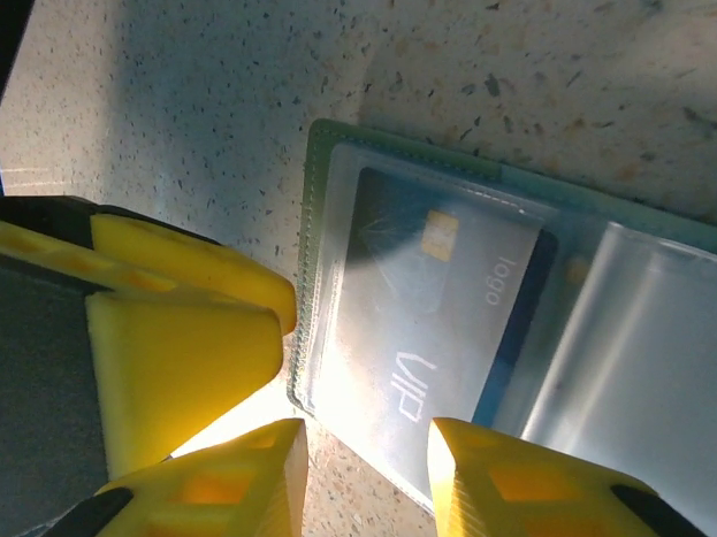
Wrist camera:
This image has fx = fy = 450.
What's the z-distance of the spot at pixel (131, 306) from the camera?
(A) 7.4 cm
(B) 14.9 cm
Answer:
A
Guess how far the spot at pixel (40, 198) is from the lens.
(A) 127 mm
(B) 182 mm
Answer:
A
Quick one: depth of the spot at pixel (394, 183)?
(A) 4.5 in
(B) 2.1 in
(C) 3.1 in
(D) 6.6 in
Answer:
A
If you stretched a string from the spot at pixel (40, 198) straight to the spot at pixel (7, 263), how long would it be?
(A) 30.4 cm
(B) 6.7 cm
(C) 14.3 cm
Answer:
B
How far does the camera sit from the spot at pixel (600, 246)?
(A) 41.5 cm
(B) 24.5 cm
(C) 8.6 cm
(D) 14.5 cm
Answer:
C
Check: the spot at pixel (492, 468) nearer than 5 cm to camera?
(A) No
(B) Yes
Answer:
A
